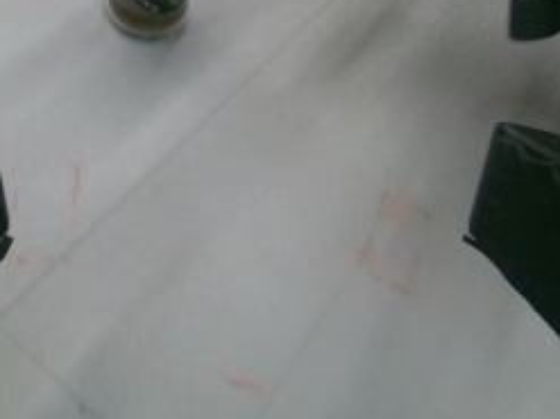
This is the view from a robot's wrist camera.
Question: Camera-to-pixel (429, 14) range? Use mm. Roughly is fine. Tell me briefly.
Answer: 314 millimeters.

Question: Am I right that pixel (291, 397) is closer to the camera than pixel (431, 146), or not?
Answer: Yep.

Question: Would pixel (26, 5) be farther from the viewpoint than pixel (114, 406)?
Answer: Yep.

